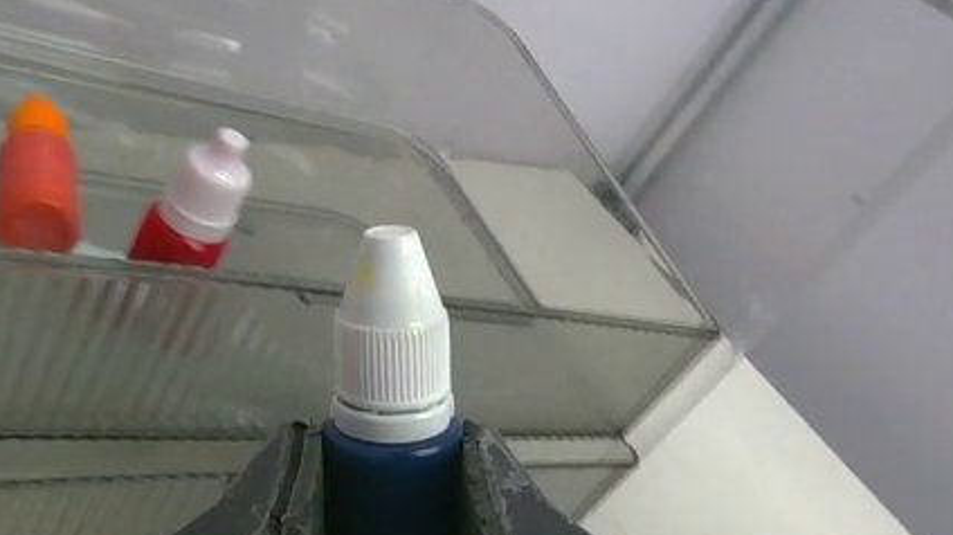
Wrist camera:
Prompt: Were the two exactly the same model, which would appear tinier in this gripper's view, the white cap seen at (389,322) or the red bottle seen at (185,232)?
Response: the red bottle

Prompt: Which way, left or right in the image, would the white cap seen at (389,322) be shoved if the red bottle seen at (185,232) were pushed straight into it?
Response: right

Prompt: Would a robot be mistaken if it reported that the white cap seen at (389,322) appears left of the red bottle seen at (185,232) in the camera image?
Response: yes

